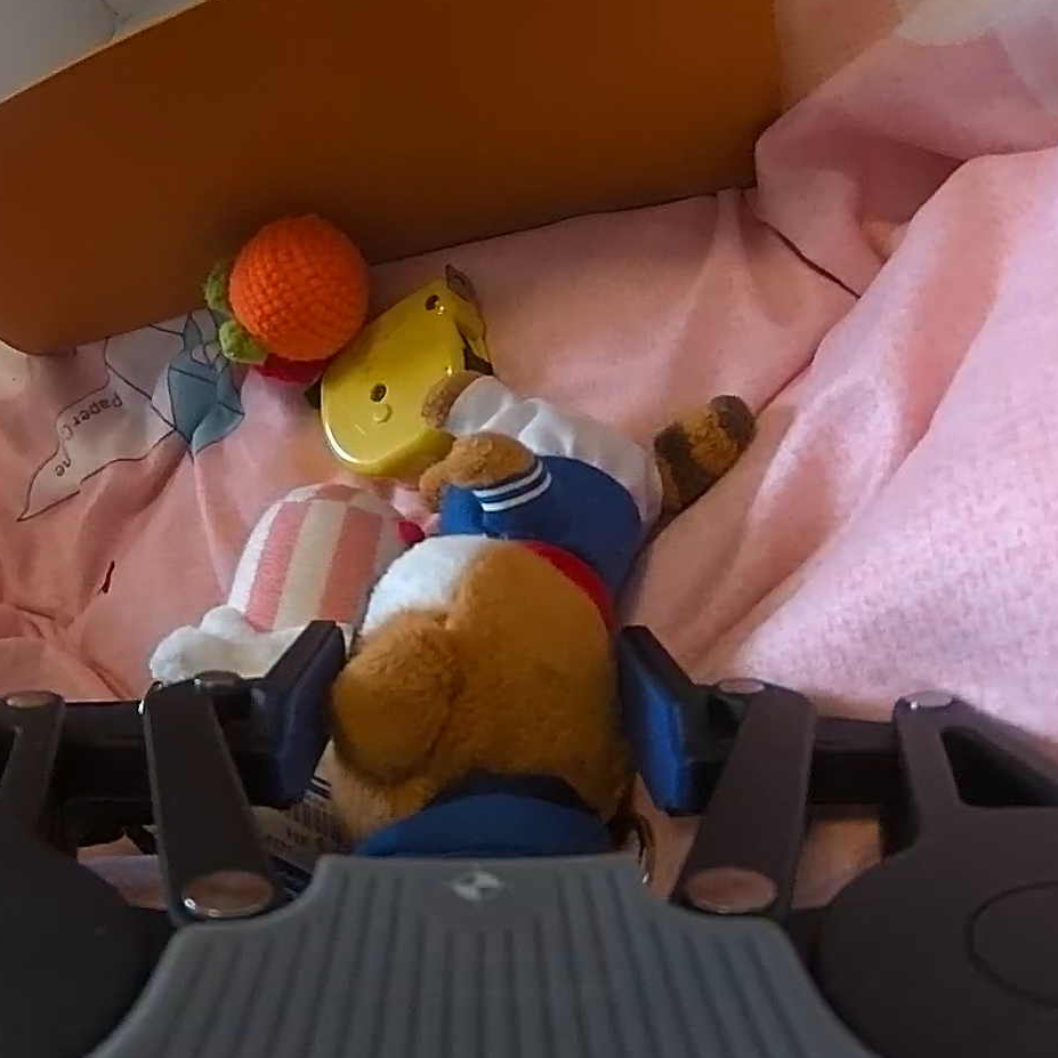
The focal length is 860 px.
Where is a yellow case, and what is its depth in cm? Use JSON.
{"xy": [372, 392], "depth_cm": 24.6}
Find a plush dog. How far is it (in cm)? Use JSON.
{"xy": [474, 696], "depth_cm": 11.9}
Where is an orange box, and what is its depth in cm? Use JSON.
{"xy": [126, 72], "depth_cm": 18.7}
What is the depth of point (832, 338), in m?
0.198
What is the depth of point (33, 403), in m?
0.318
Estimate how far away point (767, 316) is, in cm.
21.4
